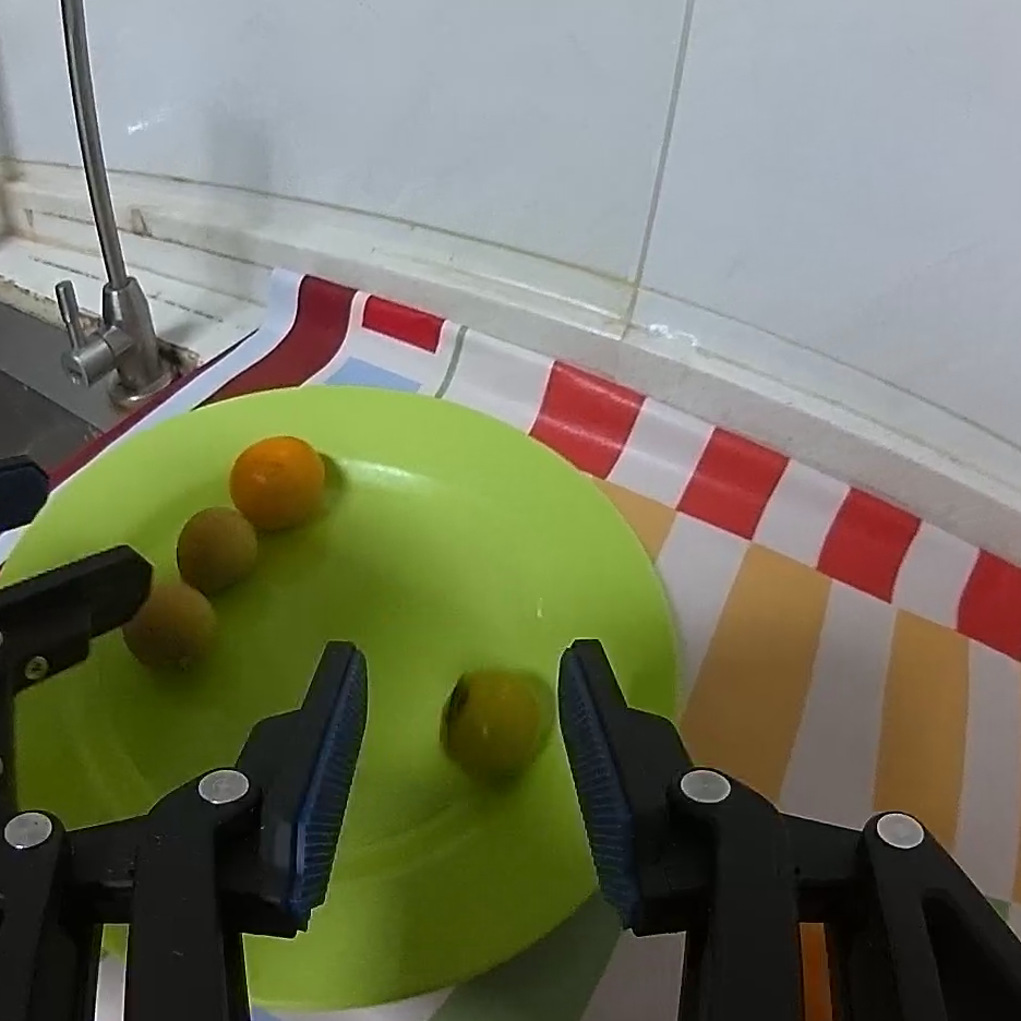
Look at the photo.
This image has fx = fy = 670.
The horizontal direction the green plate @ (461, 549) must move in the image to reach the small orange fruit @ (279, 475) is left.
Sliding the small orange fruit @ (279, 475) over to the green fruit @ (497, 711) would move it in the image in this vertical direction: down.
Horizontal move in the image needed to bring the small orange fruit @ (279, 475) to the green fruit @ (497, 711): right.
